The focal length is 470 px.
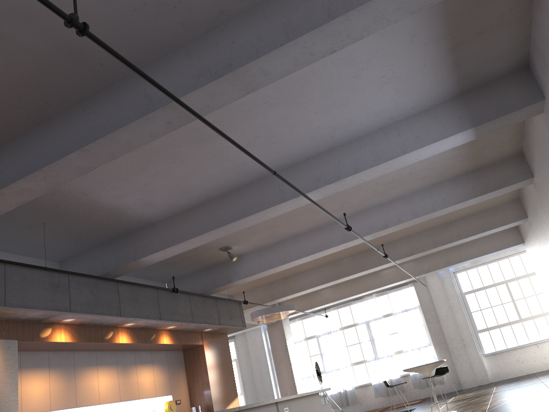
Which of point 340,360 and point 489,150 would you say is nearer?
point 489,150

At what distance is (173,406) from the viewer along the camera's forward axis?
30.5ft

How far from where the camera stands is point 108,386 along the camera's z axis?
831cm

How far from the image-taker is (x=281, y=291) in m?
12.8

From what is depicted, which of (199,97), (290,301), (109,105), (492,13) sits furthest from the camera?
(290,301)

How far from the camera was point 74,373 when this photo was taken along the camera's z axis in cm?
777

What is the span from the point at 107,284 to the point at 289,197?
11.1ft

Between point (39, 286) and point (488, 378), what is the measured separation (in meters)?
14.0

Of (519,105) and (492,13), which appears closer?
(492,13)

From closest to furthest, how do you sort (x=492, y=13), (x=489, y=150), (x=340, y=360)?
(x=492, y=13) < (x=489, y=150) < (x=340, y=360)

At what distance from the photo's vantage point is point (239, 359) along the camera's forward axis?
18977 mm

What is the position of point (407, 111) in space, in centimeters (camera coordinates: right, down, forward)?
(148, -137, 624)

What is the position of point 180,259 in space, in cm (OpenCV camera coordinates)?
(-231, 88, 959)

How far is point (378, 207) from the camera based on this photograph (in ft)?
30.5

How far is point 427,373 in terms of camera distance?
924cm

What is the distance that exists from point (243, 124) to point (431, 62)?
227 centimetres

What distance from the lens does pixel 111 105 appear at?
4471 mm

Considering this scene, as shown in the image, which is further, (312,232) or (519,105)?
(312,232)

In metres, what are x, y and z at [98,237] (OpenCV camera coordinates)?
(-3.17, 0.34, 7.68)

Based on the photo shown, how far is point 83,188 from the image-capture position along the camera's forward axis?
615cm

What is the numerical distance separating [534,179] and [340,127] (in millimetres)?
4216

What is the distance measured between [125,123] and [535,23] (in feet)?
14.1

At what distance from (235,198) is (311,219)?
7.78 feet
